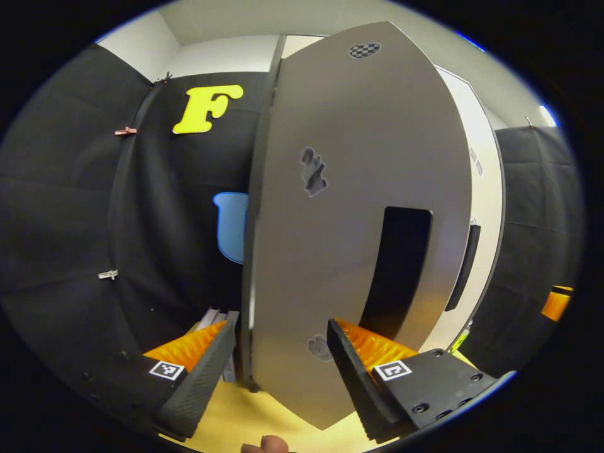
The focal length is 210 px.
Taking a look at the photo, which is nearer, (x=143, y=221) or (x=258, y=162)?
(x=258, y=162)

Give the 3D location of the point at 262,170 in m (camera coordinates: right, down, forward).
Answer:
(-0.057, -0.095, 0.283)

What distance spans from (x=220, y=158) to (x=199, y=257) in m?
0.473

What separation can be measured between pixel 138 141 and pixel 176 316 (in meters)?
0.957

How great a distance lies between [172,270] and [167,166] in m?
0.513

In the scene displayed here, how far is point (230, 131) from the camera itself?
2.356ft

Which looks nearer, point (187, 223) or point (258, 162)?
point (258, 162)

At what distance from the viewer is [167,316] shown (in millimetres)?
717

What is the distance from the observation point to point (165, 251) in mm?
700

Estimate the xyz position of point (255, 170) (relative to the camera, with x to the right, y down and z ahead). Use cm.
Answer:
(-6.7, -9.5, 28.3)

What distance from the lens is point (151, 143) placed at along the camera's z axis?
24.65 inches

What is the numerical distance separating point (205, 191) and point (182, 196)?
10.6 centimetres

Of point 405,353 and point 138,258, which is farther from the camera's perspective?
point 138,258

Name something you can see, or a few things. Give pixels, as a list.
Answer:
- dark handle (396, 264)

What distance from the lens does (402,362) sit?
6.6 cm

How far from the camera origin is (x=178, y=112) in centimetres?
65.0

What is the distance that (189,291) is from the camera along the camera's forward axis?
74.5cm

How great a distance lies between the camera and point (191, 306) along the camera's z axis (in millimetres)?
747
